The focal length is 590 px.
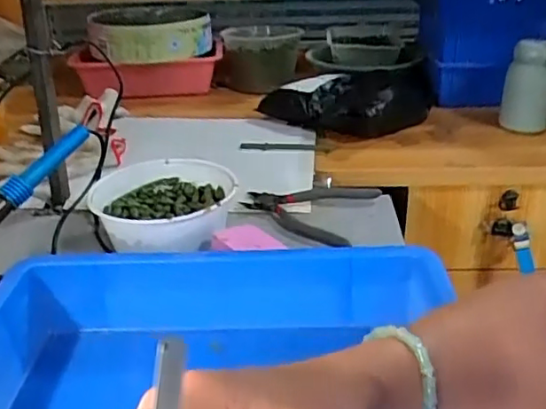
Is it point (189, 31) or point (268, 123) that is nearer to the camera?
point (268, 123)

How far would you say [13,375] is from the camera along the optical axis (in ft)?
1.556

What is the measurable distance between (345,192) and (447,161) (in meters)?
0.190

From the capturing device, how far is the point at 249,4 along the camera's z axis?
152.8cm

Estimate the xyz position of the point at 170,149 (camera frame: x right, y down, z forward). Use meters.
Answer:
(-0.179, -0.096, 1.020)

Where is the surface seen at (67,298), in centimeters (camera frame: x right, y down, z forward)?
(-18.7, 8.6, 53.3)

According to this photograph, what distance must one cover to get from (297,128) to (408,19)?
49.8cm

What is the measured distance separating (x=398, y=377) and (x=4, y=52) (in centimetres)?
135.7

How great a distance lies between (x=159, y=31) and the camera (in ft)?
3.781

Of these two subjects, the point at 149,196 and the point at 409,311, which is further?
the point at 149,196

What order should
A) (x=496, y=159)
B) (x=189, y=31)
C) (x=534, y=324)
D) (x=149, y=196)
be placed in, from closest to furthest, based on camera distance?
1. (x=534, y=324)
2. (x=149, y=196)
3. (x=496, y=159)
4. (x=189, y=31)

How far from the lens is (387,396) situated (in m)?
0.263

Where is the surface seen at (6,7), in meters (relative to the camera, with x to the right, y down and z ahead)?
(-0.605, -0.447, 1.323)

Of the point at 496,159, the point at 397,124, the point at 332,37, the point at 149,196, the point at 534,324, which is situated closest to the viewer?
the point at 534,324

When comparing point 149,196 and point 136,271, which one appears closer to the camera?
point 136,271

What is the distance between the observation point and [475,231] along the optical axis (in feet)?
2.973

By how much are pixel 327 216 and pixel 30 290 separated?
388 millimetres

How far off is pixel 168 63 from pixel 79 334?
0.782 meters

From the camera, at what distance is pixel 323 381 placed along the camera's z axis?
0.786 feet

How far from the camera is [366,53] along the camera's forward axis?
3.879 feet

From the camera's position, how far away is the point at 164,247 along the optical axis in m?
0.645

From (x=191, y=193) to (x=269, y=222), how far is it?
0.106m

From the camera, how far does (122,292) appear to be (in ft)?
1.749
